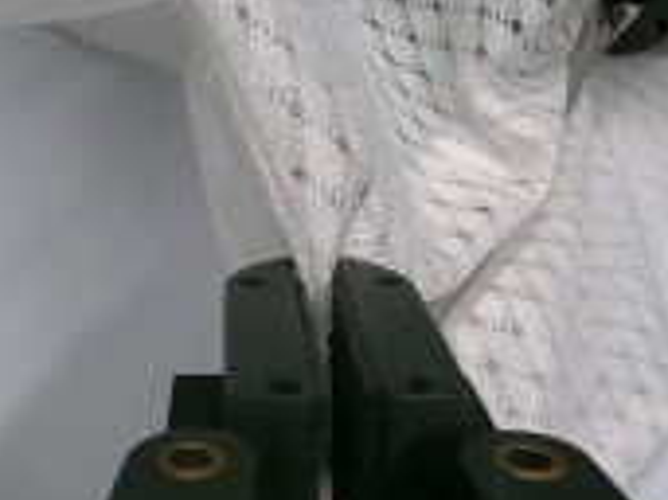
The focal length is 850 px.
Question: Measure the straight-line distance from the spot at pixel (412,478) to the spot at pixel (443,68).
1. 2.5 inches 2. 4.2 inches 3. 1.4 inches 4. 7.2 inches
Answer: 2. 4.2 inches

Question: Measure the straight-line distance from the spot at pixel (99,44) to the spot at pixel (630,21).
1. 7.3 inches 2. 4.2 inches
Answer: 2. 4.2 inches

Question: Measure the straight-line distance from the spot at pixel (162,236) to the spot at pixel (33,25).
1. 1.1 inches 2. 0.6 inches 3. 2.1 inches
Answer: 3. 2.1 inches

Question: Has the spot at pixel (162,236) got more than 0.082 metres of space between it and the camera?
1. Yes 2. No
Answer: 1. Yes

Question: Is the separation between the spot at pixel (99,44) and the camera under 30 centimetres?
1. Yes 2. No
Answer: 1. Yes

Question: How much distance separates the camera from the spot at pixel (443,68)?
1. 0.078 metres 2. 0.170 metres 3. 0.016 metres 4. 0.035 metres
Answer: 2. 0.170 metres

